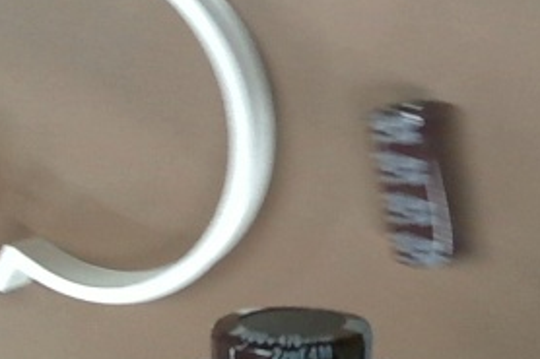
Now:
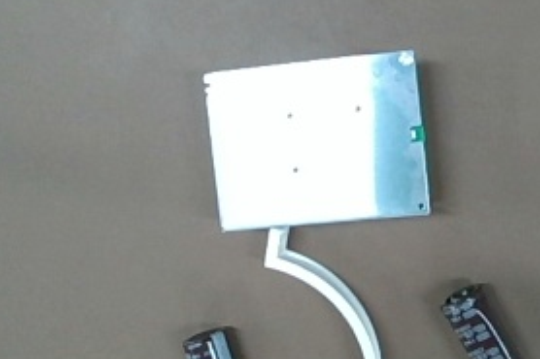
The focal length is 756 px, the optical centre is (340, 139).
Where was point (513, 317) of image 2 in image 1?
[475, 165]
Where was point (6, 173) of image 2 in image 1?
out of view
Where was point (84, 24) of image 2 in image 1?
out of view
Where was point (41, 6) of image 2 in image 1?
out of view
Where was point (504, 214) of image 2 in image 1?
[518, 4]
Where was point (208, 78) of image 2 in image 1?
out of view
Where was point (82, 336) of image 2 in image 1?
out of view
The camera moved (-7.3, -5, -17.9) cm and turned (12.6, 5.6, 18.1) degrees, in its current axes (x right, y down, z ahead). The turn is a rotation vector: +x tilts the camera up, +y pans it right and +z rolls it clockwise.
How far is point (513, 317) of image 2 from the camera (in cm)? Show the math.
In image 1: (475, 165)
Lens distortion: small
With the camera's turn undone = (475, 165) rotated by (-12.6, -5.6, -18.1) degrees = (431, 298)
Disparity in x = 431 - 513 = -82 px
Pixels from centre = 431 - 340 = 91 px
Depth = (focal length · move right - pixels from centre · move ahead) / disparity = (756 · (-7.3) - 91 · (-17.9)) / (-82) = (-5518.8 - (-1628.9)) / (-82) = -3889.9 / (-82) = 47.4 cm
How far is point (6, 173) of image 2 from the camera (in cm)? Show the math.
In image 1: out of view, so can't triangulate
Estimated depth ≈ 52.6 cm
